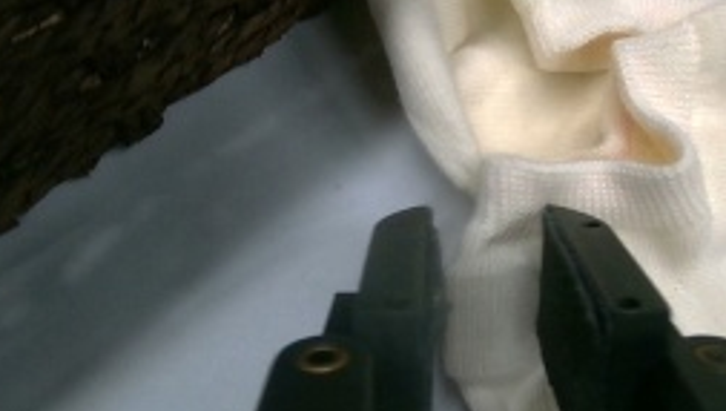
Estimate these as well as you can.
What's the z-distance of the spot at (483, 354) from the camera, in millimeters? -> 91 millimeters
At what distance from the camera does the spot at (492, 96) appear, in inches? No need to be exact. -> 4 inches
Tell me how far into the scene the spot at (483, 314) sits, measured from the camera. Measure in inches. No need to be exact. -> 4 inches
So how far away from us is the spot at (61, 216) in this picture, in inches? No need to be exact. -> 4 inches
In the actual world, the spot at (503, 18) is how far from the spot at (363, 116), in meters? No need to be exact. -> 0.03 meters
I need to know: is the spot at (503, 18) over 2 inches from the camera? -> Yep
